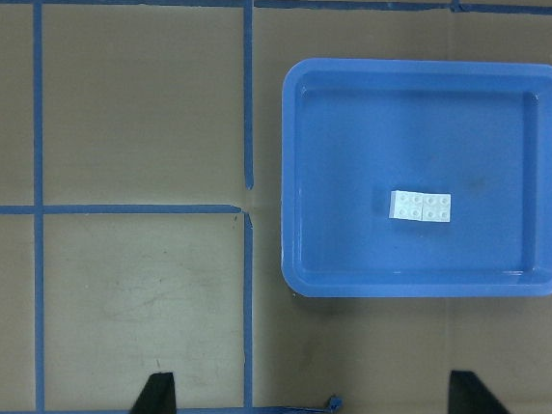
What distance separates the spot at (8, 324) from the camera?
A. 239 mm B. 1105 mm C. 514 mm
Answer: C
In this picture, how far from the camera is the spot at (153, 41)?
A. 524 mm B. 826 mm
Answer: A
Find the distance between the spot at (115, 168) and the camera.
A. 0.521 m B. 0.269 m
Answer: A
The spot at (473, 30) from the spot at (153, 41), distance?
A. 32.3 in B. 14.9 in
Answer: B
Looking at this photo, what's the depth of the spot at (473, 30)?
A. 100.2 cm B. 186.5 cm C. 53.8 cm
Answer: C
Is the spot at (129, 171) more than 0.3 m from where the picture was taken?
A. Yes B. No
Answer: A
